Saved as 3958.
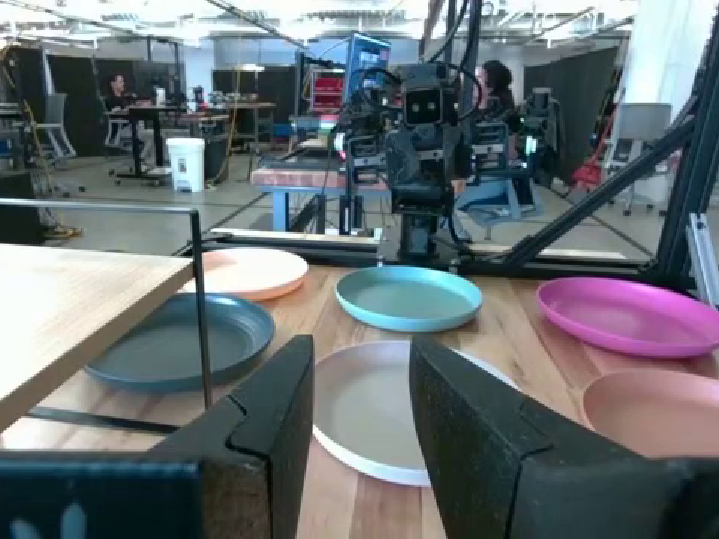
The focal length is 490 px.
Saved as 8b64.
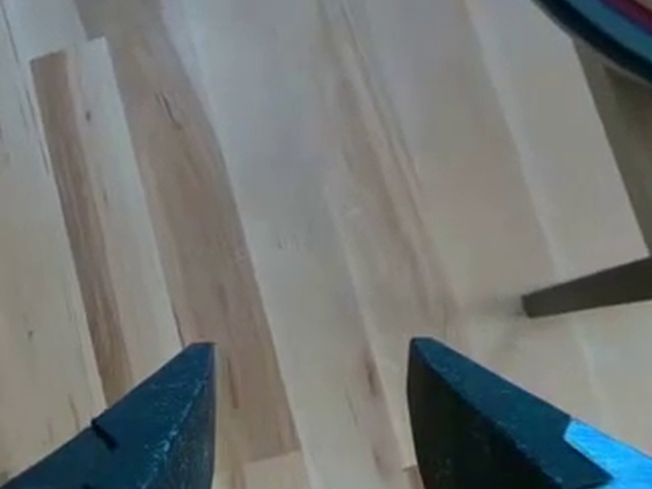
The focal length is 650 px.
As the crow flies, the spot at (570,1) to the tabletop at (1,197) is 29 centimeters.
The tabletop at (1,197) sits 33 centimeters from the camera.
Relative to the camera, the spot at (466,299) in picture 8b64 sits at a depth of 31 centimeters.
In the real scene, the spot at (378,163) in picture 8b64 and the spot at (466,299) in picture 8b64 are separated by 8 centimeters, point to point.
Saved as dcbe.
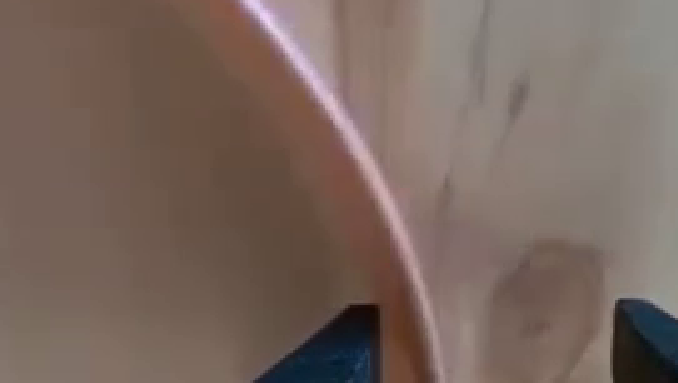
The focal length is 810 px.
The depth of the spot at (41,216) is 12 centimeters.
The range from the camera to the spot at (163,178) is 11 centimeters.
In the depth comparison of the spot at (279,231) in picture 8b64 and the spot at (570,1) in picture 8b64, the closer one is the spot at (570,1) in picture 8b64.
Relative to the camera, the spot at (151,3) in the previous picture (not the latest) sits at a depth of 34 centimeters.
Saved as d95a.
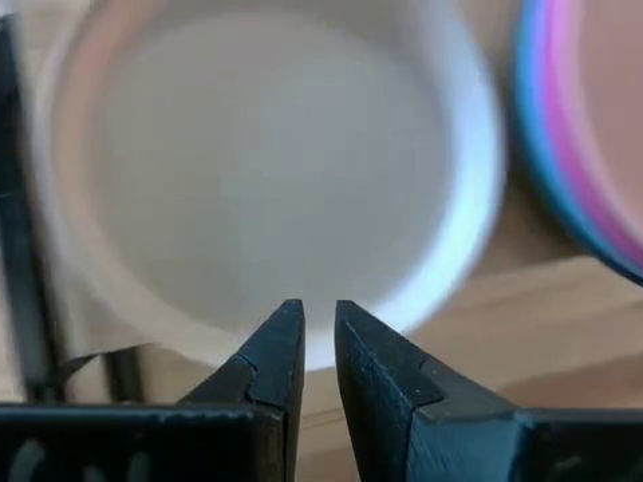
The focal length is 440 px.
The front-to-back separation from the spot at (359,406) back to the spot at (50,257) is 8 centimeters.
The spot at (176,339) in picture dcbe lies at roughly 12 centimeters from the camera.
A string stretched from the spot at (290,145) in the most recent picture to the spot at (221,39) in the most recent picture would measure 6 centimeters.
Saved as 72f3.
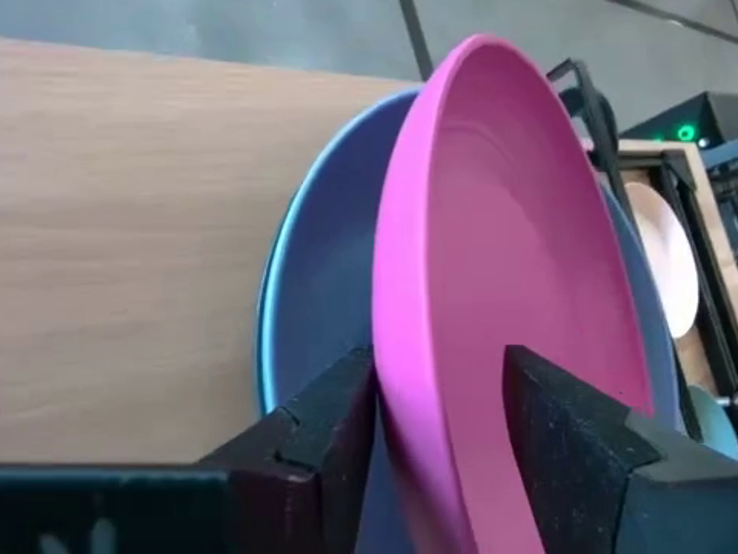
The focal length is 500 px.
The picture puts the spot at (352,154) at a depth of 15 centimeters.
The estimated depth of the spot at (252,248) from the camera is 17 centimeters.
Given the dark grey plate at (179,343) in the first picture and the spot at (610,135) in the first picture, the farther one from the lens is the spot at (610,135) in the first picture.
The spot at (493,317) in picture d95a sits 38 centimeters from the camera.
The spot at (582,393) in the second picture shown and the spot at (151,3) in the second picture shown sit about 29 centimeters from each other.
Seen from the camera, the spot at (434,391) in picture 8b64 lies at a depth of 9 centimeters.
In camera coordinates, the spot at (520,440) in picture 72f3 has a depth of 9 centimeters.
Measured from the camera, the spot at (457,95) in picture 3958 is 62 centimeters away.
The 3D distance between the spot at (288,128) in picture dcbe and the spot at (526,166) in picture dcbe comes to 3 centimeters.
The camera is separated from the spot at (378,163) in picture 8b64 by 32 centimeters.
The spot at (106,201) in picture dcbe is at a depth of 12 centimeters.
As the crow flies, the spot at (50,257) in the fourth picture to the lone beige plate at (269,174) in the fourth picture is 10 centimeters.
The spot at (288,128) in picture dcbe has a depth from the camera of 11 centimeters.
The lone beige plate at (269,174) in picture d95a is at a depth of 19 centimeters.
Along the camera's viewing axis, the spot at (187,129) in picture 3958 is 557 centimeters out.
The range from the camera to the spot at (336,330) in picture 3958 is 56 centimeters.
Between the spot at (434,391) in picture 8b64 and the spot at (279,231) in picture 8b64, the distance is 23 centimeters.
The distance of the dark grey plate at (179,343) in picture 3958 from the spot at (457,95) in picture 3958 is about 45 centimeters.
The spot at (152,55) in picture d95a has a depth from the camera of 18 centimeters.
